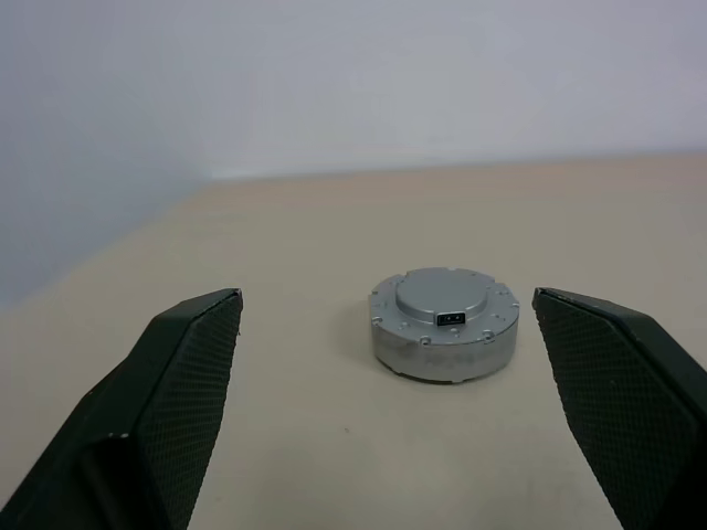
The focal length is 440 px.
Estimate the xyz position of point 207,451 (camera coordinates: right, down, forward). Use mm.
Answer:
(-26, 33, 78)

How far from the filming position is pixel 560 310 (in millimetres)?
93

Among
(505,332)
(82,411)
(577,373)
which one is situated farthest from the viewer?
(505,332)

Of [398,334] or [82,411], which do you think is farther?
[398,334]

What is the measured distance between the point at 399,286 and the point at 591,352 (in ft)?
0.586

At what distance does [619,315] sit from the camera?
0.250 ft

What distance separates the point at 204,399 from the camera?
0.077 m

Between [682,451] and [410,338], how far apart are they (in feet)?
0.547

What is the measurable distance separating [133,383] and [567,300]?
0.083 metres

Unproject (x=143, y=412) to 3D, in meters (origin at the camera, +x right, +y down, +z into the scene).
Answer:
(-0.028, 0.019, 0.057)

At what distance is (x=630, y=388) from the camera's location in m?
0.069

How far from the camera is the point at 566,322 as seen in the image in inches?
3.55

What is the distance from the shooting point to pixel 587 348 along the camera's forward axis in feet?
0.268

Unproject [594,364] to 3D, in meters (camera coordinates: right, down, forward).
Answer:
(0.044, 0.018, 0.079)

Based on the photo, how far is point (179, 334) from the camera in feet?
0.237

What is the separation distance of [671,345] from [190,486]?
81 mm

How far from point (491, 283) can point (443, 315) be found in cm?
5.0

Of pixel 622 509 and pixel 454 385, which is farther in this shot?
pixel 454 385

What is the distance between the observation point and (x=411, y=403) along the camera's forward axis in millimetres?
222

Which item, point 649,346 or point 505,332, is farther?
point 505,332

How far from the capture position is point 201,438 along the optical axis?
0.244ft

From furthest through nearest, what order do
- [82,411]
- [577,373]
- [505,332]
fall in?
[505,332] > [577,373] > [82,411]
